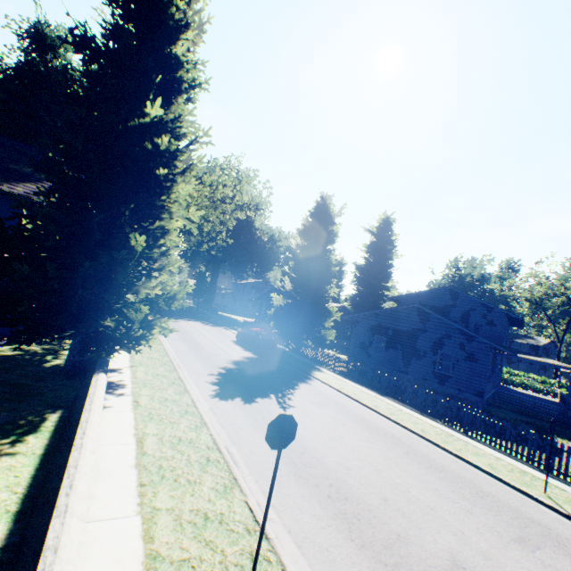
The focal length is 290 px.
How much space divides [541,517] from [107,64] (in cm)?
2036

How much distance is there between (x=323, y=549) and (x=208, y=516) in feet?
6.90

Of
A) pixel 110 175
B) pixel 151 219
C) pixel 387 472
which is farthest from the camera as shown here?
pixel 151 219

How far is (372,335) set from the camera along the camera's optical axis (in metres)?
24.7

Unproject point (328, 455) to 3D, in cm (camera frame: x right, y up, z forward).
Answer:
(128, -504, 846)

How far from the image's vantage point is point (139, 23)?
1048 centimetres

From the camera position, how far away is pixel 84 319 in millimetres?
9703

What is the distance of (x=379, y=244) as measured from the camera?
52.1m

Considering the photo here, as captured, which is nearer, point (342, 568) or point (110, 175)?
point (342, 568)

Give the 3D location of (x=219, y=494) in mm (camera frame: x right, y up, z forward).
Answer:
(-1289, -4113, 5613)

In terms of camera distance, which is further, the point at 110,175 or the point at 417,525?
the point at 110,175

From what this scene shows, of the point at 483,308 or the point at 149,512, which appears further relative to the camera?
the point at 483,308

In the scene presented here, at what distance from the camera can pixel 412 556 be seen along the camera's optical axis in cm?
529

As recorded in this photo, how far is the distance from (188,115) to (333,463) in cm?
1289

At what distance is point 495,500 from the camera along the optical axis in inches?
318

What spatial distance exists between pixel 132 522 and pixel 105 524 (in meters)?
0.38

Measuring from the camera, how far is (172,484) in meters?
5.61

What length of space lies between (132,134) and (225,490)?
1088cm

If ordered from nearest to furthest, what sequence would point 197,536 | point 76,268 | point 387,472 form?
1. point 197,536
2. point 387,472
3. point 76,268

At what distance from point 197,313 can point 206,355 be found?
30628 mm

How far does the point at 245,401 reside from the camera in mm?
11359

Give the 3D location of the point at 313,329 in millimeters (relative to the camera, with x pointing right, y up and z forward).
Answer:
(2535, -3983, 25750)

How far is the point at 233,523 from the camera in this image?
16.3 feet
